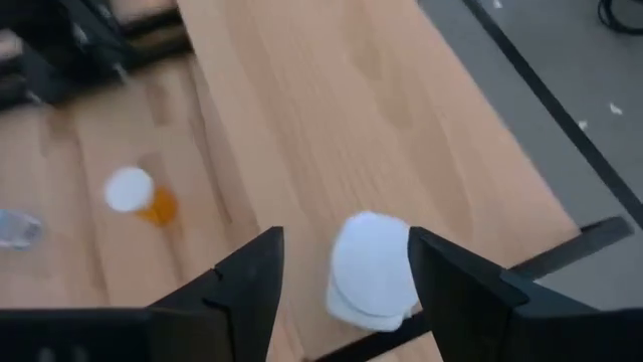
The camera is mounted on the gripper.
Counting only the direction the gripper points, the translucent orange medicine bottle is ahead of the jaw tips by 19 centimetres.
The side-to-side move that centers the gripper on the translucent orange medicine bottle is 19 centimetres left.
